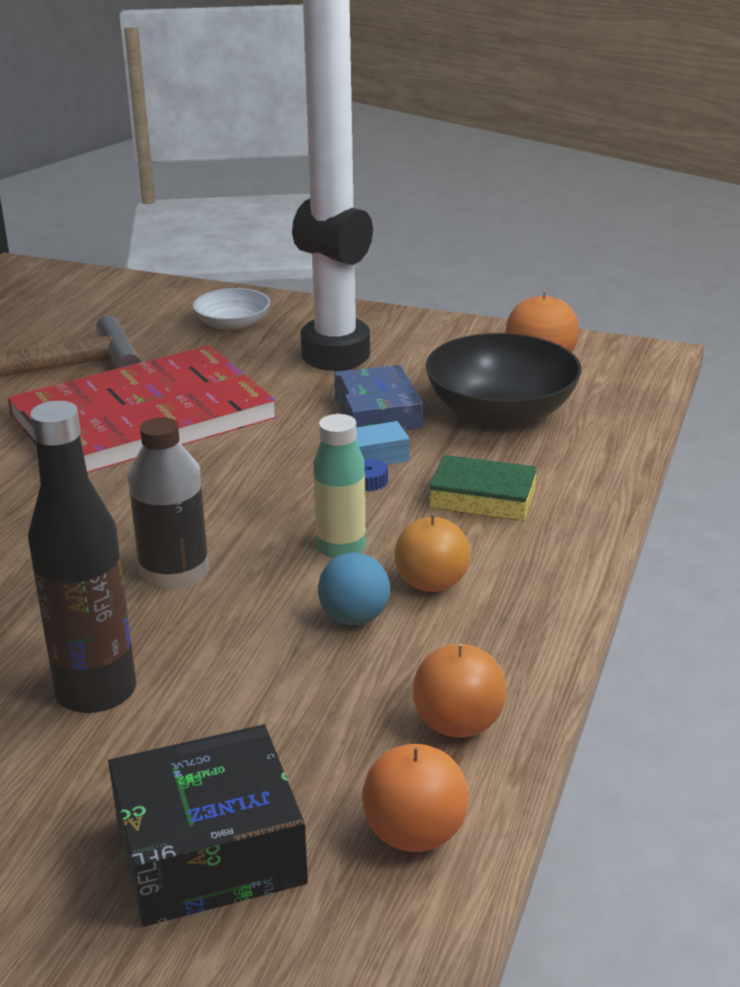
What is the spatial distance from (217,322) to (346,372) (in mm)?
210

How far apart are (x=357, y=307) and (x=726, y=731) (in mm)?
964

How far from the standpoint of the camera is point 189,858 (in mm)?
786

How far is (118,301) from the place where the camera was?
5.281 feet

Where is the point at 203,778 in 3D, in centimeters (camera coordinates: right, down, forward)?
(-10.4, 17.8, 83.5)

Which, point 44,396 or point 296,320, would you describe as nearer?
point 44,396

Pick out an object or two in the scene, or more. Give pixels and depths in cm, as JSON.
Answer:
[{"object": "block", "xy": [383, 442], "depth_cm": 125.6}, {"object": "ball", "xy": [354, 589], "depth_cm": 102.0}]

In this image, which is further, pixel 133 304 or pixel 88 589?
pixel 133 304

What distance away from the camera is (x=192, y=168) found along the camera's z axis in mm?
4513

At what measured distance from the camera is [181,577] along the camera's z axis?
1096mm

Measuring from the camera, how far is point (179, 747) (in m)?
0.859

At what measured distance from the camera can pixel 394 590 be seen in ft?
3.593

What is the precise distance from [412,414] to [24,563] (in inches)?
16.00

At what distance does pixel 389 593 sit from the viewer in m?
1.048

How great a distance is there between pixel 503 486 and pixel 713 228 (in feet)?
9.938

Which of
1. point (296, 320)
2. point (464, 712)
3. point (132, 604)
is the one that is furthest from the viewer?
point (296, 320)

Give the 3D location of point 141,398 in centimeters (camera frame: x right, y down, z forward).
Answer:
(-23.0, -9.6, 134.8)

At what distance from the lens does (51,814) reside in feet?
2.896
